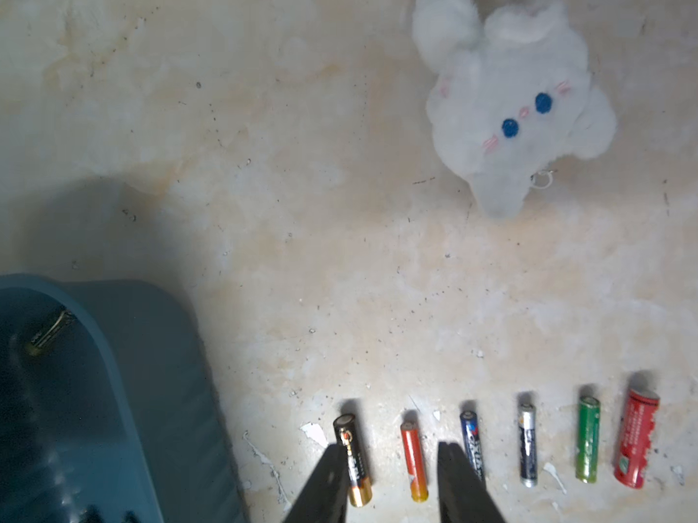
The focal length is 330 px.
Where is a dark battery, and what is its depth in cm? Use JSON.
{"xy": [467, 419], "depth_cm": 18.4}
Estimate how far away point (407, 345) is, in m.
0.193
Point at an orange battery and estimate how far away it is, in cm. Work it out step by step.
Location: (408, 429)
Opposite edges: (408, 421), (421, 501)
Size in the image = sqrt((421 - 408)**2 + (501 - 421)**2) = 81 px
True size ~ 4.5 cm
Depth = focal length * true size / size in the image = 330 * 4.5 / 81 = 18.3 cm
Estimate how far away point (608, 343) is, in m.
0.177
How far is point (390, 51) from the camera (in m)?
0.177
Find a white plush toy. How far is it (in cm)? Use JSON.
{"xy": [519, 108], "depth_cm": 13.5}
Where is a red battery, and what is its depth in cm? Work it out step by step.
Location: (643, 400)
Opposite edges: (626, 485), (645, 390)
Size in the image = sqrt((645 - 626)**2 + (485 - 390)**2) = 97 px
True size ~ 5.0 cm
Depth = focal length * true size / size in the image = 330 * 5.0 / 97 = 17.0 cm
